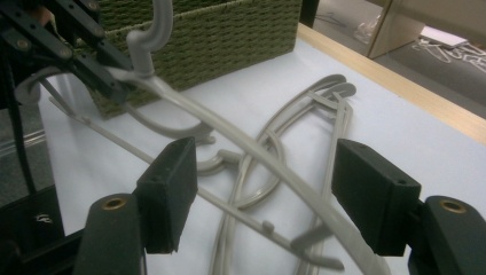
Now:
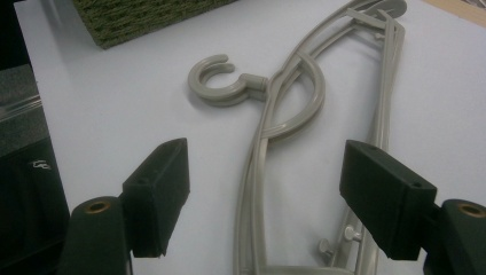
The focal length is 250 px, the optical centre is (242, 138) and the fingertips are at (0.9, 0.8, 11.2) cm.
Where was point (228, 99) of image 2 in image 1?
[208, 170]
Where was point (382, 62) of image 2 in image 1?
[333, 136]
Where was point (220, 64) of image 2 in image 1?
[203, 138]
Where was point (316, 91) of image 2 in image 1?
[278, 165]
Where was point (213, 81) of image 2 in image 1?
[197, 152]
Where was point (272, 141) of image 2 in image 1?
[241, 209]
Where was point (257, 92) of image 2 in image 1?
[232, 164]
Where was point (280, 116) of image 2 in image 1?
[250, 185]
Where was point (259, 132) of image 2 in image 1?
[231, 201]
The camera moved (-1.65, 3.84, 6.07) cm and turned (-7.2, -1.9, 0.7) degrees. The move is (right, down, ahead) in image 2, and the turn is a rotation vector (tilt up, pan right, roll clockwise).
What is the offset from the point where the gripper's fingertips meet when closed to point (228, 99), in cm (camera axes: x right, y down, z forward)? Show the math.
Match in image 1: (208, 170)
Lens distortion: small
Corrected for the turn = (208, 170) rotated by (7.2, 1.9, -0.7) degrees = (217, 139)
Parallax in y = 139 - 99 = 40 px
Pixels from centre = 139 - 138 = 1 px
Depth = (focal length × move down - pixels from centre × move ahead) / parallax = (250 × 3.84 - 1 × 6.07) / 40 = (960 - 6.07) / 40 = 953.93 / 40 = 23.8 cm
Right of the camera = (x - centre x) × depth / focal length = (228 - 242) × 23.8 / 250 = -1.3 cm
Down from the camera = (y - centre y) × depth / focal length = (99 - 138) × 23.8 / 250 = -3.7 cm
Offset = (right, down, depth) - fingertips = (-1.3, -3.7, 23.8) - (0.9, 0.8, 11.2) = (-2.2, -4.5, 12.6) cm
Would the fingertips close on that exact spot? no
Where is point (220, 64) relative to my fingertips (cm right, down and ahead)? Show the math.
Match in image 1: (203, 138)
Lens distortion: small
Corrected for the turn = (203, 138) rotated by (7.2, 1.9, -0.7) degrees = (211, 107)
Parallax in y = 107 - 64 = 43 px
Pixels from centre = 107 - 138 = -31 px
Depth = (focal length × move down - pixels from centre × move ahead) / parallax = (250 × 3.84 - (-31) × 6.07) / 43 = (960 - (-188.17)) / 43 = 1148.17 / 43 = 26.7 cm
Right of the camera = (x - centre x) × depth / focal length = (220 - 242) × 26.7 / 250 = -2.3 cm
Down from the camera = (y - centre y) × depth / focal length = (64 - 138) × 26.7 / 250 = -7.9 cm
Offset = (right, down, depth) - fingertips = (-2.3, -7.9, 26.7) - (0.9, 0.8, 11.2) = (-3.2, -8.7, 15.5) cm
Would the fingertips close on that exact spot? no
